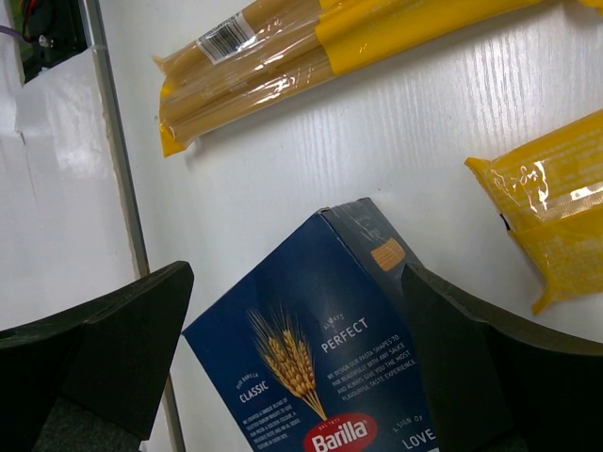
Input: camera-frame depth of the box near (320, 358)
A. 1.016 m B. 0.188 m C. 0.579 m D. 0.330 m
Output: B.
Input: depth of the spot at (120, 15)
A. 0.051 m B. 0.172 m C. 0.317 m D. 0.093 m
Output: C.
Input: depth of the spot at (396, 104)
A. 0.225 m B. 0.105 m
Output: A.
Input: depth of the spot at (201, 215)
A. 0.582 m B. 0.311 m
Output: B.
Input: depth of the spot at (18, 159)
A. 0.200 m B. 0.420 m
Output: B.
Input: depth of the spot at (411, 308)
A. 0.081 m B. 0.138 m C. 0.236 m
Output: B.
